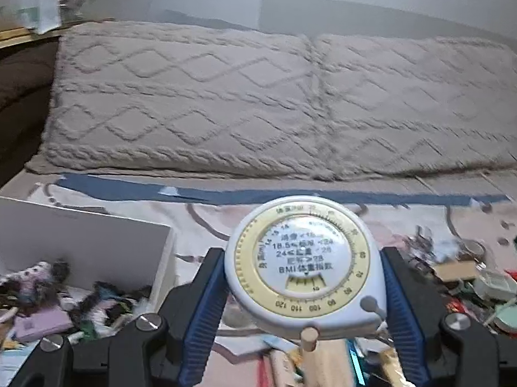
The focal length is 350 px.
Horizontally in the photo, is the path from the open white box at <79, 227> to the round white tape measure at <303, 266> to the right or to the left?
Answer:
right
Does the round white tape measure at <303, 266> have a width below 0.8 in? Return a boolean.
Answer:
false
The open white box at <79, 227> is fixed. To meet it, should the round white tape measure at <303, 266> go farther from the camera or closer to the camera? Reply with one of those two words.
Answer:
farther
